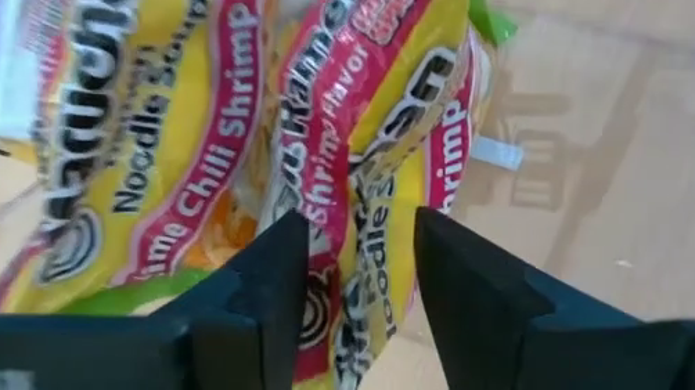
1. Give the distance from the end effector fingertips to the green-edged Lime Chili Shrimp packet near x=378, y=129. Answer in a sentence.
The distance from the fingertips to the green-edged Lime Chili Shrimp packet near x=378, y=129 is 2.9 centimeters.
